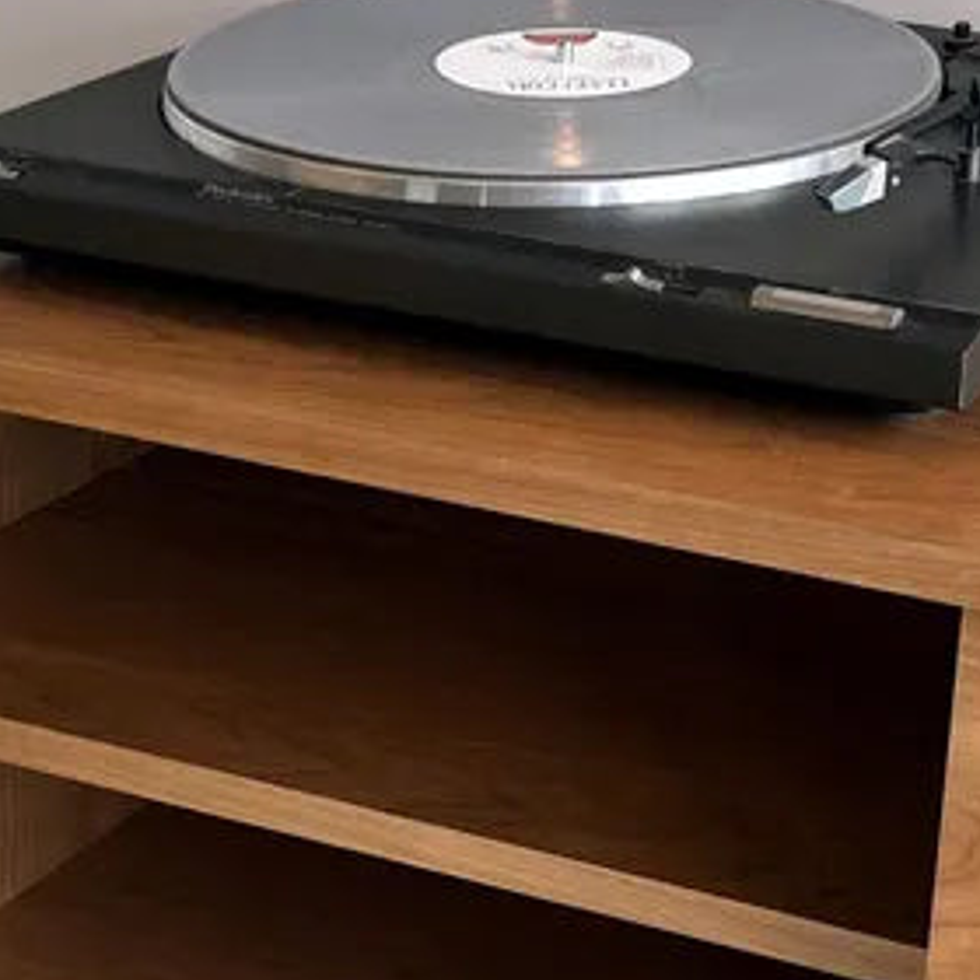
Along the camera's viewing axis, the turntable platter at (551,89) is 1.92 meters out.
